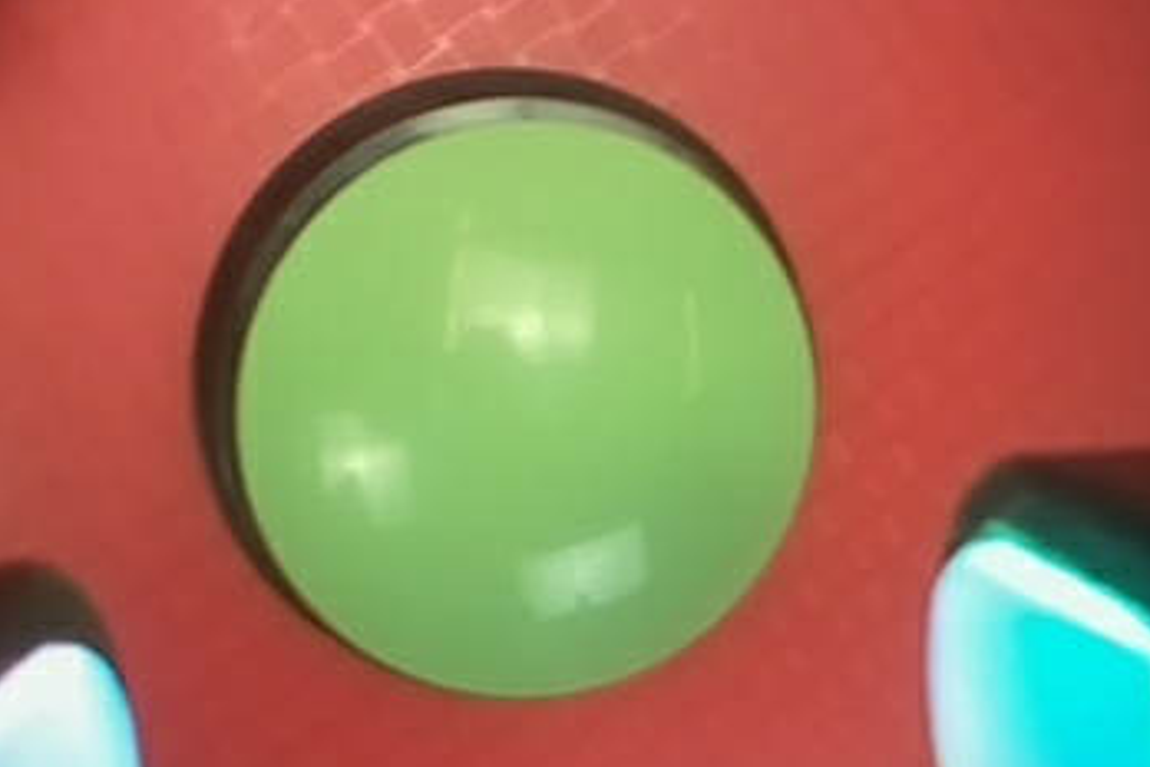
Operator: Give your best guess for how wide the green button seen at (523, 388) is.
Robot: roughly 7.0 centimeters
